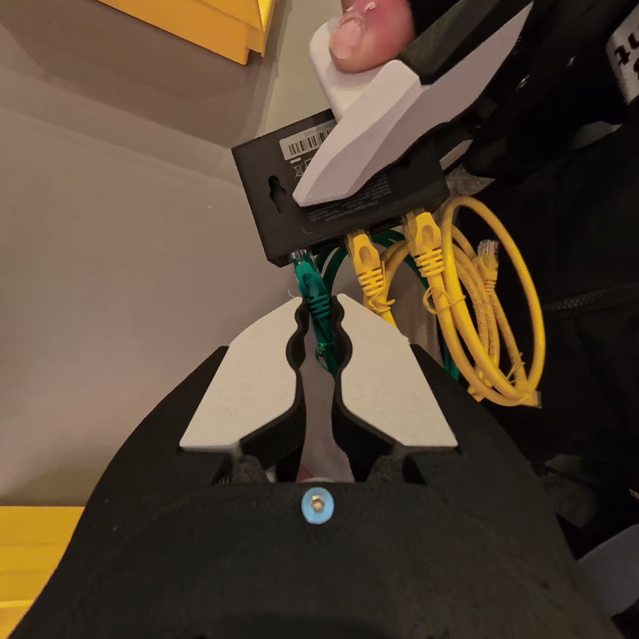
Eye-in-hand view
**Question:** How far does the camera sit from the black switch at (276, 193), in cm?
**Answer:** The black switch at (276, 193) sits about 12.0 centimeters away.

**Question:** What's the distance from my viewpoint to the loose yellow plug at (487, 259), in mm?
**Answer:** Estimated at 182 millimeters.

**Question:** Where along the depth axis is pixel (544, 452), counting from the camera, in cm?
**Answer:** Close to 30.4 centimeters.

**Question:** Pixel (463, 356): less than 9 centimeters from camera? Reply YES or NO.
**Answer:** NO

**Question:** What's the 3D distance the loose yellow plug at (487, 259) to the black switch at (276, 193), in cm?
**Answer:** It comes to 14.8 centimeters.

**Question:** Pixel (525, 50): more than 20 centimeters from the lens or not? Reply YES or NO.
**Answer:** NO

